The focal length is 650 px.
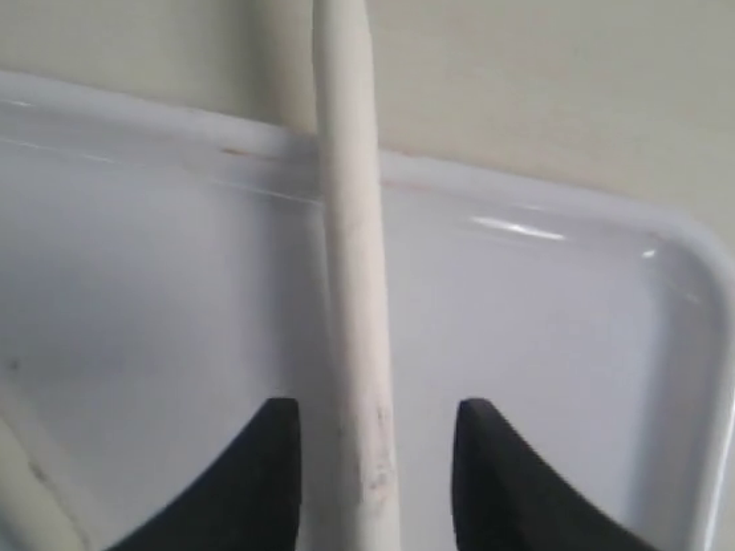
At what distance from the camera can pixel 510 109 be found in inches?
7.01

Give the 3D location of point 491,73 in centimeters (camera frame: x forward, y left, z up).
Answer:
(17.7, -3.4, 5.5)

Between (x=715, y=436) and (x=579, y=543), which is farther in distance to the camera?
(x=715, y=436)

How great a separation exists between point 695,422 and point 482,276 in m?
0.07

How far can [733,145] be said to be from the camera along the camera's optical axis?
18.1 centimetres

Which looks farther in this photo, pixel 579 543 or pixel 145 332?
pixel 145 332

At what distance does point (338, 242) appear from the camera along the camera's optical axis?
17.0cm

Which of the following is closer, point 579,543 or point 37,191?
point 579,543

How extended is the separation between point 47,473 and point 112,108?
0.10 m

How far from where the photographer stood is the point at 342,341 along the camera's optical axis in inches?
6.78

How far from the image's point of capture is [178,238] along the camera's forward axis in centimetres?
17.5

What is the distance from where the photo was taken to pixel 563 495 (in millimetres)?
84

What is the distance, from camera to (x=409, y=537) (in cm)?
18.1

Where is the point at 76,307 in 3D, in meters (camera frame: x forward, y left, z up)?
(0.176, 0.077, -0.008)

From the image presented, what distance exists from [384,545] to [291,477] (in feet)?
0.29

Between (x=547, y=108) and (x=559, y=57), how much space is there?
0.01 metres

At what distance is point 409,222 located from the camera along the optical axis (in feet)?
0.57

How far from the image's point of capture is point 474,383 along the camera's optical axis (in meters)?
0.18

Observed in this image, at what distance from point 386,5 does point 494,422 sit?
4.73 inches

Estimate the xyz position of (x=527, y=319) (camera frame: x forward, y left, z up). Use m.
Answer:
(0.179, -0.044, -0.012)

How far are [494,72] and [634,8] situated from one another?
0.139 feet
